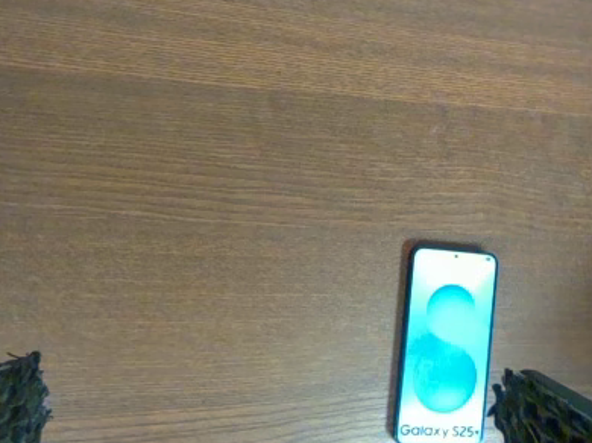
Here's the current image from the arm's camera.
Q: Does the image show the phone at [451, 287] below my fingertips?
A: No.
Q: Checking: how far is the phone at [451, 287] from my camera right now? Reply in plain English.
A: Along the camera's viewing axis, the phone is 39.6 cm out.
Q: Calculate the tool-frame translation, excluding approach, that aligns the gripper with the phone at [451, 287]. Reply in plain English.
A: The alignment correction needed for the phone at [451, 287] in gripper coordinates is 13.7 cm to the right and 15.2 cm down.
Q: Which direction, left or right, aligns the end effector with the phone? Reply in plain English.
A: Aligning the TCP with the phone requires a shift to the right.
